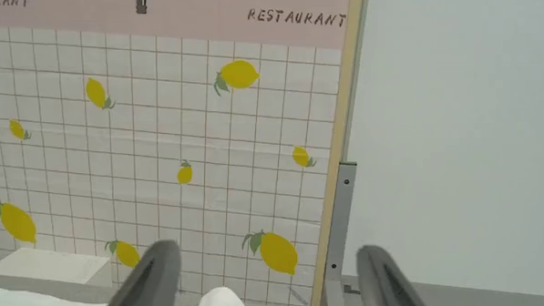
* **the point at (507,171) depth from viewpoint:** 103.7 centimeters.
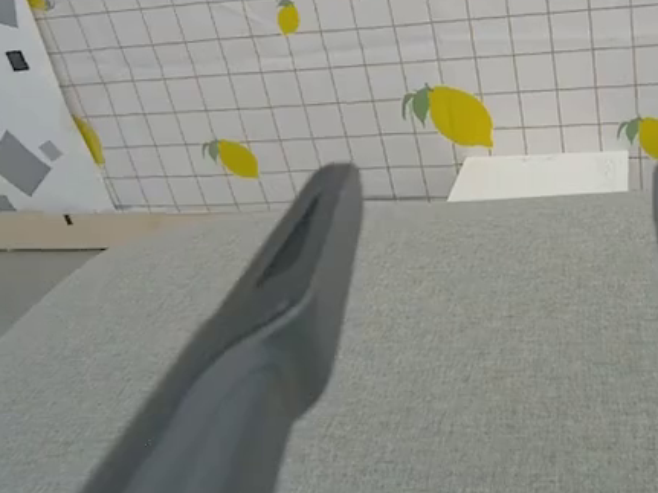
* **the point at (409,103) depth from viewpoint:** 99.2 centimeters.
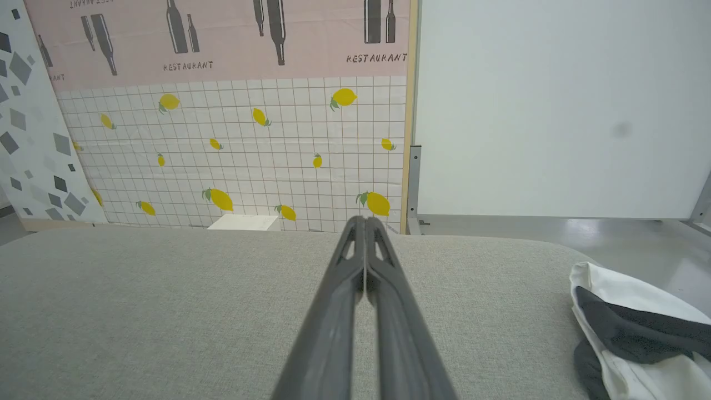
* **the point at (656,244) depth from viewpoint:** 105.8 centimeters.
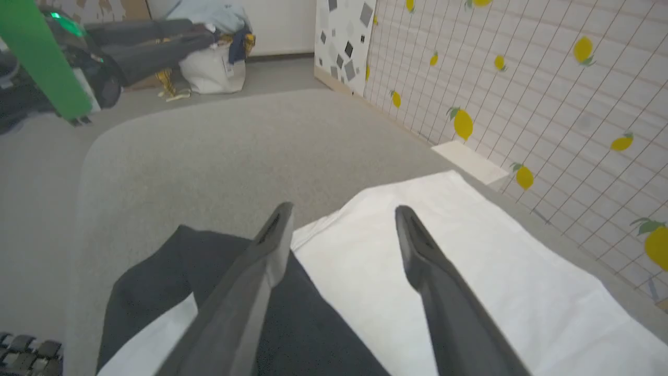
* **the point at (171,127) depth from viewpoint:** 43.7 centimeters.
